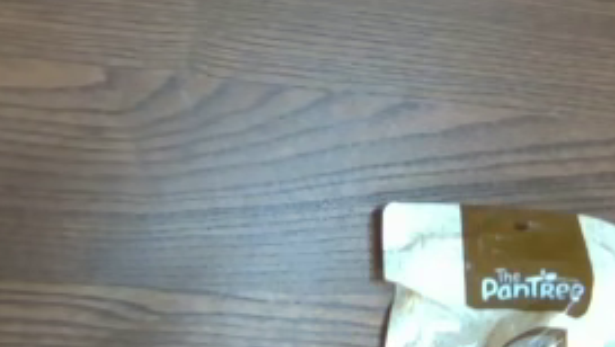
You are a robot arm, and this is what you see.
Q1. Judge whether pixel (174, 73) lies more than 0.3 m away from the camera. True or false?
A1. true

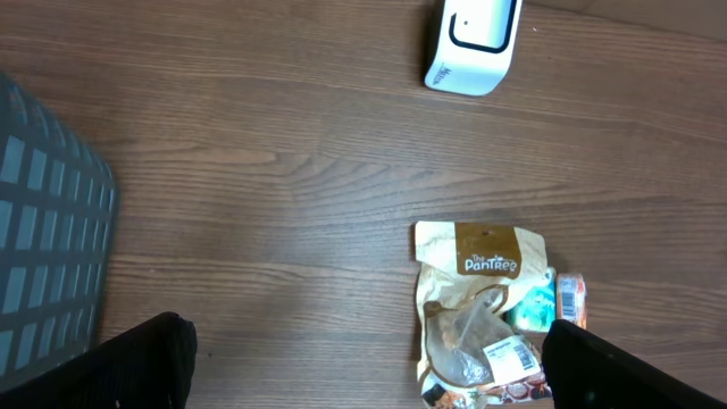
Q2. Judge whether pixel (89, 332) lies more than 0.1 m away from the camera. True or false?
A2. true

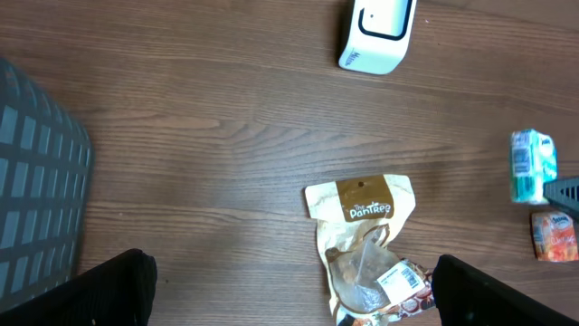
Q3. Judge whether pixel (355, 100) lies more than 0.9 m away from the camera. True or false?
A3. false

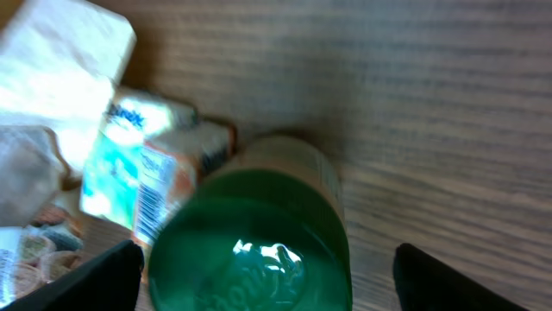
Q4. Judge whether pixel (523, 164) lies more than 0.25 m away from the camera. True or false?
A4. false

